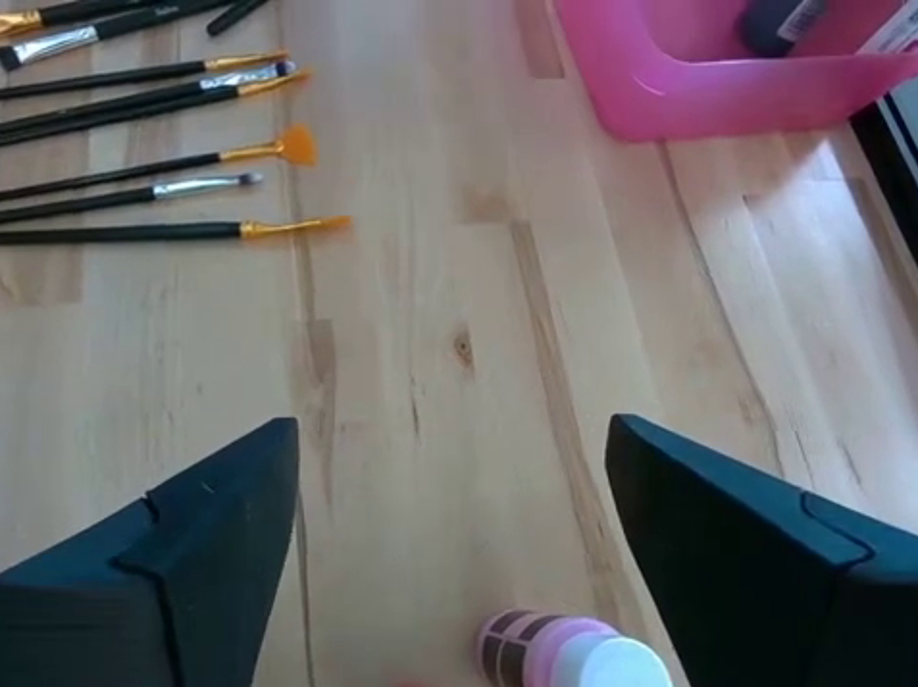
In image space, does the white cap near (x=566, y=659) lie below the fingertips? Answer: Yes
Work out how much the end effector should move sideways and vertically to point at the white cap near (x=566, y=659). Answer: Right: 34 mm, down: 89 mm
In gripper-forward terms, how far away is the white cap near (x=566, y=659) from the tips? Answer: About 36 mm
